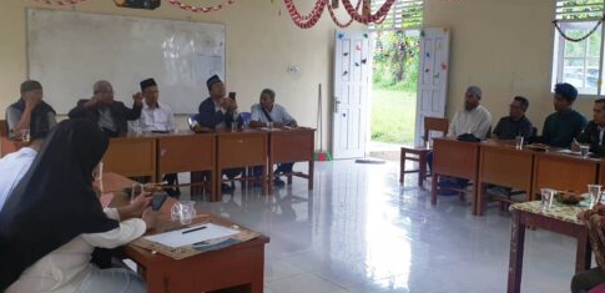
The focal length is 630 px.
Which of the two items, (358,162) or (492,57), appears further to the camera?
(358,162)

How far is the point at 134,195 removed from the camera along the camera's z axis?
2998 mm

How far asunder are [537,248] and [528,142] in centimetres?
194

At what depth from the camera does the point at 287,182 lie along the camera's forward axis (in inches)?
299

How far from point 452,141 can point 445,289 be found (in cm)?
265

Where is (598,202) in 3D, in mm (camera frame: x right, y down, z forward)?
(1452, 276, 2992)

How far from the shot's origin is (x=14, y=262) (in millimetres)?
2106

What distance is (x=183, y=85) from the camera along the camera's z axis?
842 cm

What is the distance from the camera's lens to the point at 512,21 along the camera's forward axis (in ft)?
25.5

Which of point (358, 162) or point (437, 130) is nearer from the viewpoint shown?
point (437, 130)

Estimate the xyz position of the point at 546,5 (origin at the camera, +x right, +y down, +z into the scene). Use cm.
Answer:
(294, -169, 738)

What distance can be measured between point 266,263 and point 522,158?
2.63 m

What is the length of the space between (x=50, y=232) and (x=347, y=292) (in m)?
2.19

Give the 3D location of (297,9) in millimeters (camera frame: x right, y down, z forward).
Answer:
(-69, -2023, 9307)

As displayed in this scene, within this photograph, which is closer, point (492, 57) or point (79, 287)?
point (79, 287)

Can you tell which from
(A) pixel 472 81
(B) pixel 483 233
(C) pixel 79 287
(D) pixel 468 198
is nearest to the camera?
(C) pixel 79 287

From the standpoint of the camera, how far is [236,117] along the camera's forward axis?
7.08 metres

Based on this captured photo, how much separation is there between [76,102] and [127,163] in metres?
2.09

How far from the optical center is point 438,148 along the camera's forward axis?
651cm

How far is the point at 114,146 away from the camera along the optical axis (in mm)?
5791

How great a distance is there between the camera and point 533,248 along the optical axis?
491 centimetres

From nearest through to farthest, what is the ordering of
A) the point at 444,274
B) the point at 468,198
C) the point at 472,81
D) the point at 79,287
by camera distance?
the point at 79,287, the point at 444,274, the point at 468,198, the point at 472,81

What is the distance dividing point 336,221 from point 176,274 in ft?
11.8
